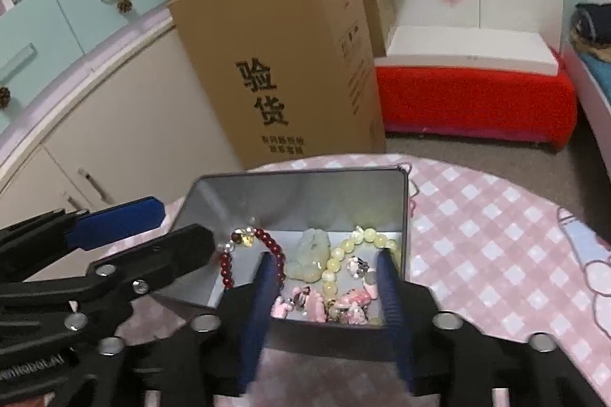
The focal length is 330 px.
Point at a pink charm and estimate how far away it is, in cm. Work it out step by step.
Pixel: (361, 298)
Edge pixels: (336, 301), (370, 295)
Span in the image = sqrt((370 - 336)^2 + (301 - 295)^2) = 35 px
Actual span ≈ 2.1 cm
Depth = focal length * actual span / span in the image = 330 * 2.1 / 35 = 19.8 cm
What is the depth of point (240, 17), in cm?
69.8
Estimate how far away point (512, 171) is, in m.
1.091
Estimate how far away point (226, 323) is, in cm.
7.9
